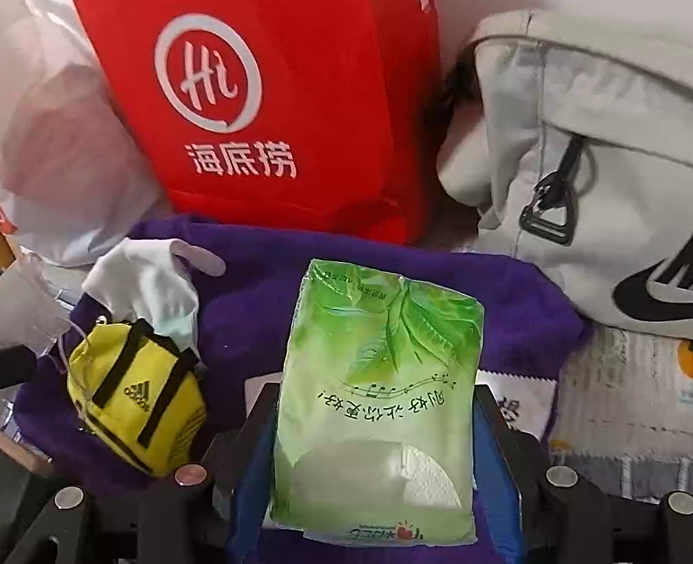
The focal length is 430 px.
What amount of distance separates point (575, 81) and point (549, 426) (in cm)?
17.0

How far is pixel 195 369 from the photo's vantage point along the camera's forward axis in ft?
0.840

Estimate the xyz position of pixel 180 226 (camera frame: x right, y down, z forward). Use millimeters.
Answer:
(-138, -46, 331)

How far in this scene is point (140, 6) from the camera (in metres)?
0.204

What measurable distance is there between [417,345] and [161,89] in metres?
0.255

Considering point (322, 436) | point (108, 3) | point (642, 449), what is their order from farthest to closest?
point (108, 3)
point (642, 449)
point (322, 436)

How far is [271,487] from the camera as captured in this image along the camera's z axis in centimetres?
9.0

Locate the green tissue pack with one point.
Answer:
(379, 403)

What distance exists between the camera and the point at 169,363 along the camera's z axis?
0.245 meters

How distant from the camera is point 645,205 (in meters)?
0.175

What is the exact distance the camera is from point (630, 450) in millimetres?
184

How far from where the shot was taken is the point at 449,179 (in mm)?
257

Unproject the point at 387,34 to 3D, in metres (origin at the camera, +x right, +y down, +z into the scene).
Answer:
(0.019, -0.128, 0.193)

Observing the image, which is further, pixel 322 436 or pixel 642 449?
pixel 642 449

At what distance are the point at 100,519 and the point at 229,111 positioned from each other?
0.243 m

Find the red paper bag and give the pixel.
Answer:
(272,45)

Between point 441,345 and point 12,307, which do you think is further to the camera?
point 12,307

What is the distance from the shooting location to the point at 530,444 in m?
0.081

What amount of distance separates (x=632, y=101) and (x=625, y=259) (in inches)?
3.37
